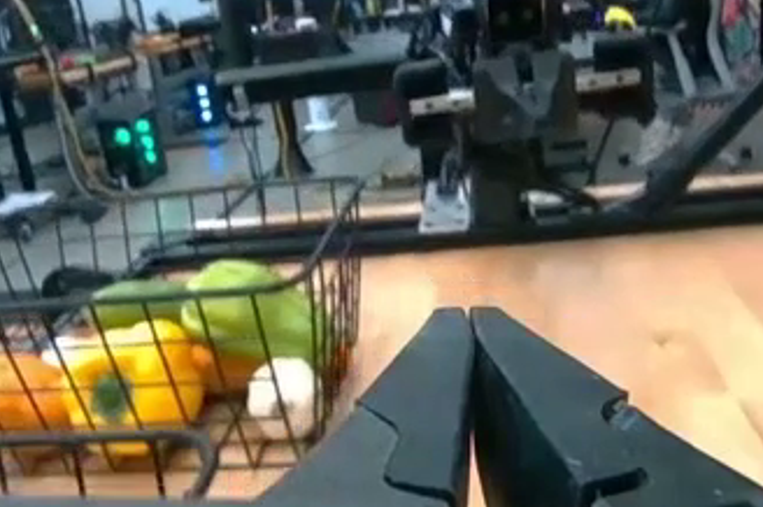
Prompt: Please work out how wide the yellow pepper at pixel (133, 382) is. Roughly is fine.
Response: Probably around 77mm.

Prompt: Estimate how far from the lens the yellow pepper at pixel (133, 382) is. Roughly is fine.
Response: Looks like 439mm.

